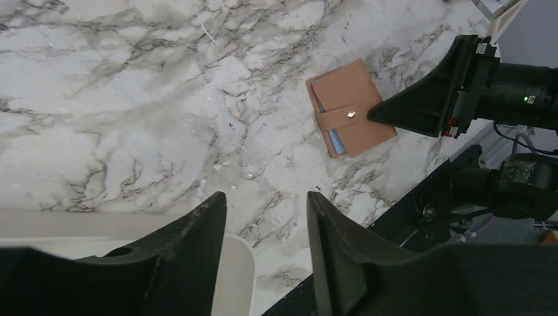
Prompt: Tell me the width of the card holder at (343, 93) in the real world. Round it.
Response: 8 centimetres

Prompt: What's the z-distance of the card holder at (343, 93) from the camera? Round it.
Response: 34 centimetres

